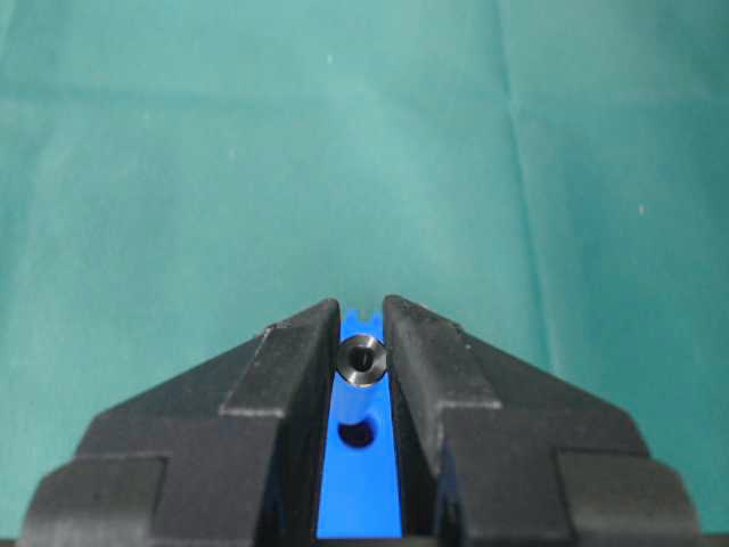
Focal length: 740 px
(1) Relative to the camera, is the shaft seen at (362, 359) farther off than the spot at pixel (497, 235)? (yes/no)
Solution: no
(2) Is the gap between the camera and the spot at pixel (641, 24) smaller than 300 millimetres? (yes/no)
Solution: no
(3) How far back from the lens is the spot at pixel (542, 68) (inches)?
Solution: About 13.3 inches from the camera.
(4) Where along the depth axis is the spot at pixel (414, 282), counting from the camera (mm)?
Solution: Roughly 298 millimetres from the viewpoint.
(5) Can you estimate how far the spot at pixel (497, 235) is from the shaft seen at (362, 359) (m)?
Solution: I get 0.163 metres.
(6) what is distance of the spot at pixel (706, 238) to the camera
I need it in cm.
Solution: Around 31.7 centimetres.
